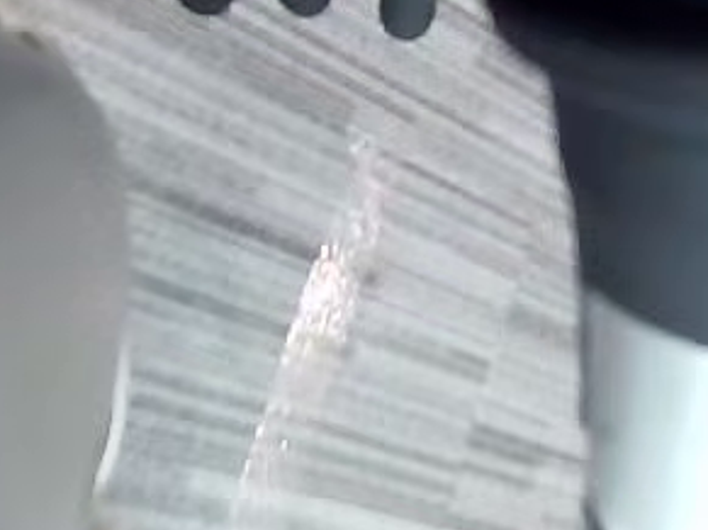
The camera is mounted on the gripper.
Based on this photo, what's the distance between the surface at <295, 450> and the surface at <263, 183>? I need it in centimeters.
~21.4cm.
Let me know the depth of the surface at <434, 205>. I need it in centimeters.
~64.4cm.
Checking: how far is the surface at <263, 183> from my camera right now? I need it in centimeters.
~58.1cm.
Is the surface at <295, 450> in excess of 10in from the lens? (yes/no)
Yes.
